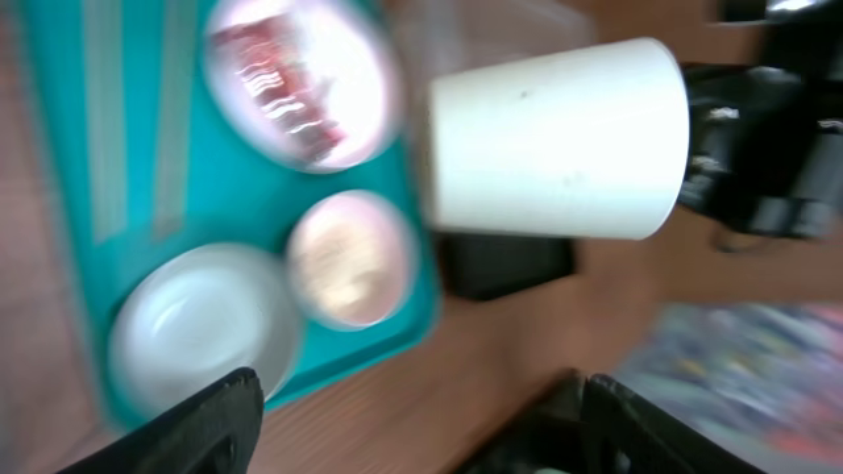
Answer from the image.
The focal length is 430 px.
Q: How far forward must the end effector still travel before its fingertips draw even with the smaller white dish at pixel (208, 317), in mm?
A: 194
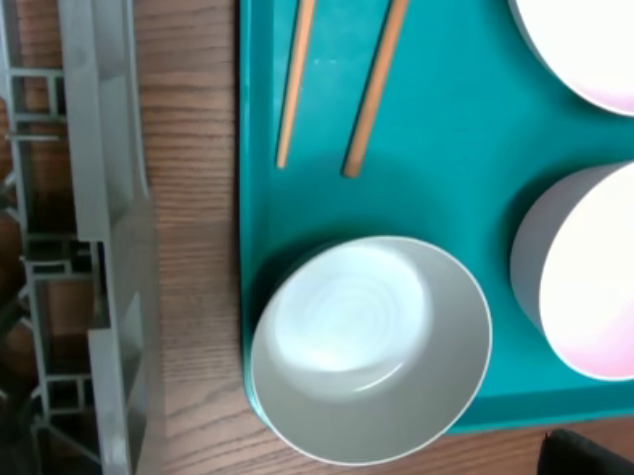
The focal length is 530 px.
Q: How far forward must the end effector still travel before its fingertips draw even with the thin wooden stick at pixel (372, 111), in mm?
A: 194
